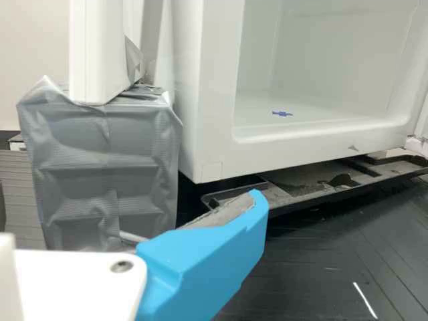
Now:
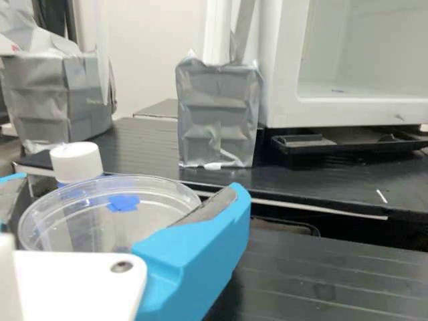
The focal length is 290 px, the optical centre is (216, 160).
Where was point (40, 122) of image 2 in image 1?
out of view
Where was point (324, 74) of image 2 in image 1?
[258, 83]
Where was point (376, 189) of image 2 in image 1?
[352, 280]
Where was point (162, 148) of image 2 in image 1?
[31, 216]
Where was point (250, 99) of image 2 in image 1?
[163, 155]
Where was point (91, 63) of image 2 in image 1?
out of view
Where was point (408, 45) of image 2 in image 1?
[353, 55]
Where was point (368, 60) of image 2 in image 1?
[306, 69]
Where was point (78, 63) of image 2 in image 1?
out of view
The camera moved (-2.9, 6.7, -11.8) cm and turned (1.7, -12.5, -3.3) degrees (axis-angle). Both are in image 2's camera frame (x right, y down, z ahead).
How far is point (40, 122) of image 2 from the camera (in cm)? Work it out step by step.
Same point in image 1: out of view, so can't triangulate
Depth by eye ≈ 38.0 cm
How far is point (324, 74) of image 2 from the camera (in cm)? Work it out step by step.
Same point in image 1: (258, 83)
Lens distortion: small
Without the rotation = (258, 83) rotated by (-1.7, 12.5, 3.3) degrees = (330, 92)
Disparity in y = 92 - 74 = 18 px
Pixels from centre = 92 - 160 = -68 px
Depth = (focal length × move down - pixels from centre × move ahead) / disparity = (290 × 6.7 - (-68) × (-11.8)) / 18 = (1943 - 802.4) / 18 = 1140.6 / 18 = 63.4 cm
